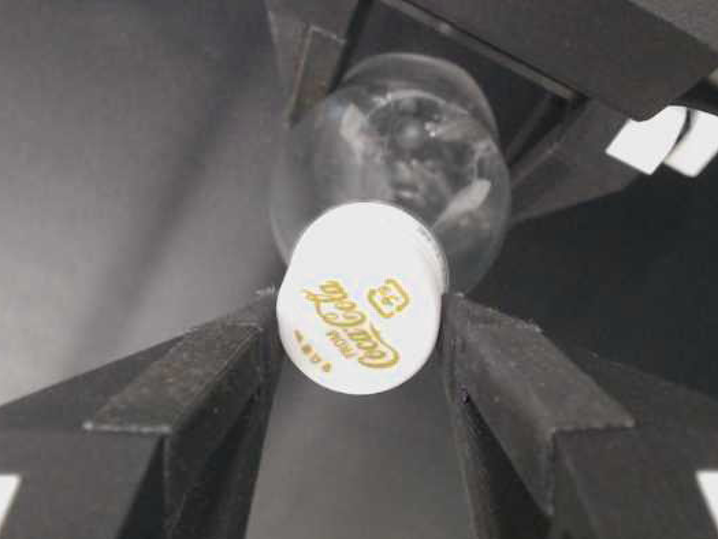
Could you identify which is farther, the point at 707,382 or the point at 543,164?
the point at 707,382

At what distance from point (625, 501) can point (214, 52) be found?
0.986 feet

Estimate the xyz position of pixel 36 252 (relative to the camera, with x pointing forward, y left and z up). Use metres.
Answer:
(0.379, 0.138, 0.007)

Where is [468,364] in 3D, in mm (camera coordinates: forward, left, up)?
(134, -16, -14)

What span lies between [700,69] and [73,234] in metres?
0.29

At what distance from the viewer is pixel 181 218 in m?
0.37

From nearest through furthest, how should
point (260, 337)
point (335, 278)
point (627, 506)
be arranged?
point (627, 506) < point (260, 337) < point (335, 278)

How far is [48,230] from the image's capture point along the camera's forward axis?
0.38m

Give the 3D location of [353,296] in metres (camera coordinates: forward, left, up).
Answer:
(0.160, 0.001, -0.005)

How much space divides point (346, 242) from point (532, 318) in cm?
22.3

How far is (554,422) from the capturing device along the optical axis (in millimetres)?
91

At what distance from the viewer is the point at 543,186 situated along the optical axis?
0.903ft

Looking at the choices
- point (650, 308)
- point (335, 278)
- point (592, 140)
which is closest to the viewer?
point (335, 278)

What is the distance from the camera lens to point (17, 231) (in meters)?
0.38

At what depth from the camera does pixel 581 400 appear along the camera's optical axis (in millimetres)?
96

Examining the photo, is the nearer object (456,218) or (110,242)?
(456,218)

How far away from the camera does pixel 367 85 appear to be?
0.24 m

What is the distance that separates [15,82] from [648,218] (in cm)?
25.9

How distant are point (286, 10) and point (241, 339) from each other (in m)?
0.15

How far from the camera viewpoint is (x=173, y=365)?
11.0 centimetres

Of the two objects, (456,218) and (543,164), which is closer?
(456,218)

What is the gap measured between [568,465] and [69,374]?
344 mm

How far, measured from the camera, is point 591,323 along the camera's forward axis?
36.6 centimetres
